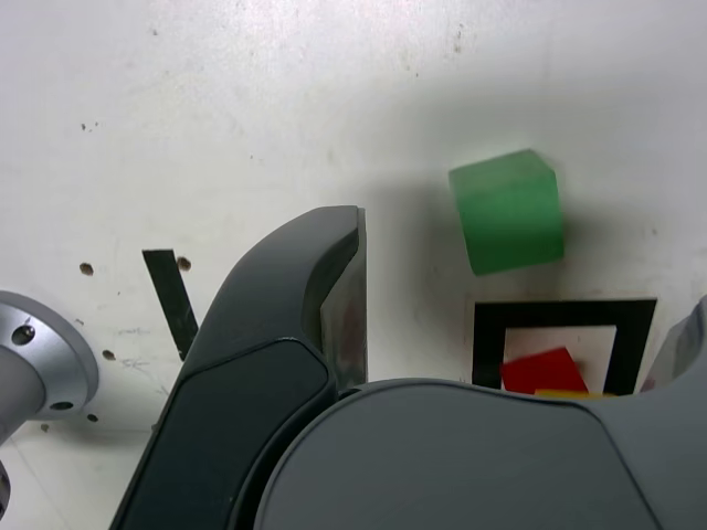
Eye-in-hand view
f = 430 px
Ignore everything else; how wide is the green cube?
Close to 1.5 in.
